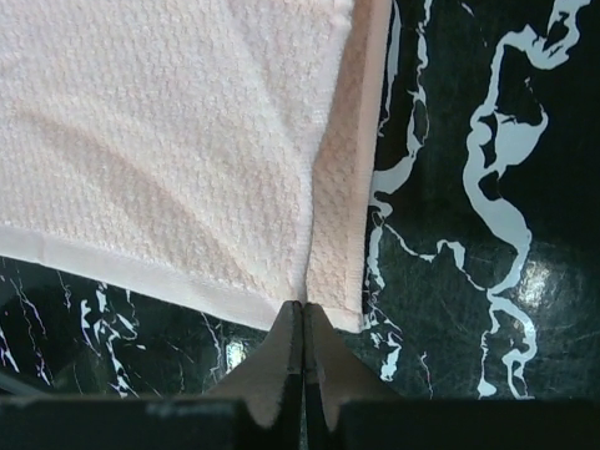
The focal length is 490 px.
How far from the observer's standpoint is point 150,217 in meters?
0.220

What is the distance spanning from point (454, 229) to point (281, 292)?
73mm

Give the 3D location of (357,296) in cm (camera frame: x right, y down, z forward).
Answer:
(2.4, 3.0, 20.2)

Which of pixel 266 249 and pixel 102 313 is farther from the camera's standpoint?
pixel 102 313

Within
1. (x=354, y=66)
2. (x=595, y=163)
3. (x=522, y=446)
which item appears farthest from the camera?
(x=354, y=66)

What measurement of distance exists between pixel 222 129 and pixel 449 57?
0.293ft

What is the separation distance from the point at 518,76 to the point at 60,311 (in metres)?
0.288

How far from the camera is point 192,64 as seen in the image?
19.6cm

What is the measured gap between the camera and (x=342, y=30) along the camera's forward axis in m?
0.170

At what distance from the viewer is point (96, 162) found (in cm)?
22.6

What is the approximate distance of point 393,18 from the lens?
6.42 inches

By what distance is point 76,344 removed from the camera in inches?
12.32

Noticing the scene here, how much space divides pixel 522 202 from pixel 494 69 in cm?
4.4

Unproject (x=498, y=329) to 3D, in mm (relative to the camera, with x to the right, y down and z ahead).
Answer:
(75, 40, 180)

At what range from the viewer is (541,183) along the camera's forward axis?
0.518ft

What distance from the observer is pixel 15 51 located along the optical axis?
22.9 cm

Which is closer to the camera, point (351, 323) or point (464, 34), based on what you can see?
point (464, 34)

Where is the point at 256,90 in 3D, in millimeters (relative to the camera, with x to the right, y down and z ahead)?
(-16, -51, 187)

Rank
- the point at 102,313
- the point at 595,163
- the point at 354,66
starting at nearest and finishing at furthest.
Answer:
the point at 595,163, the point at 354,66, the point at 102,313

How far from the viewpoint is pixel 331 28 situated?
171mm

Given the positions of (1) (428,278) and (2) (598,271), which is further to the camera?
(1) (428,278)

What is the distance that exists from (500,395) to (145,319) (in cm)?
18.7

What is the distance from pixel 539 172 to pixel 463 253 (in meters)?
0.038
